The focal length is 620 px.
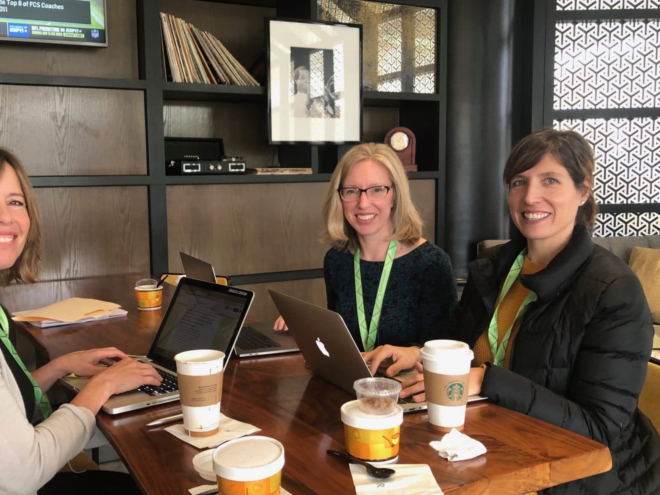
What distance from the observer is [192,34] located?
314 cm

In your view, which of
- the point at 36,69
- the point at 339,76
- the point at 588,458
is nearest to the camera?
the point at 588,458

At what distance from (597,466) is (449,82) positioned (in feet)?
10.4

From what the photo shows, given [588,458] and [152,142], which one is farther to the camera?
[152,142]

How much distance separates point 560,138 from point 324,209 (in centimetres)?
88

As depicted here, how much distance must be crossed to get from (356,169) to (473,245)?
7.00ft

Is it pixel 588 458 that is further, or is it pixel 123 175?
pixel 123 175

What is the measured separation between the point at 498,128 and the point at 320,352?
9.91ft

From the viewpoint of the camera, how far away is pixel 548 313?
4.64 ft

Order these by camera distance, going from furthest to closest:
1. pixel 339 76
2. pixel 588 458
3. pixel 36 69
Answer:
1. pixel 339 76
2. pixel 36 69
3. pixel 588 458

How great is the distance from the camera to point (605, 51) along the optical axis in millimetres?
4152

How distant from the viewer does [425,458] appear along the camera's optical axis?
1.02 metres

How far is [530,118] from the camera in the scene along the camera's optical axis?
413 centimetres

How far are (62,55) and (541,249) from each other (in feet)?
8.04

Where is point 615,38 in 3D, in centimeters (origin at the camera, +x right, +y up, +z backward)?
(189, 138, -416)

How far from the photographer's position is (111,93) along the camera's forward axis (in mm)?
3018

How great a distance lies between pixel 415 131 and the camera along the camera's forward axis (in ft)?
13.3

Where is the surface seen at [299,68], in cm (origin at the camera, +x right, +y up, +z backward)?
(-17, 97, -334)

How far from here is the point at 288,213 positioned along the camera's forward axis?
137 inches

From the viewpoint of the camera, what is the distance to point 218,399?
110cm

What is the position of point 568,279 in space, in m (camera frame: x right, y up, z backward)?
(0.54, -0.07, -1.42)

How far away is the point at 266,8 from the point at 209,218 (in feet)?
4.42

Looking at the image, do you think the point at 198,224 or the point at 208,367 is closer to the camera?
the point at 208,367
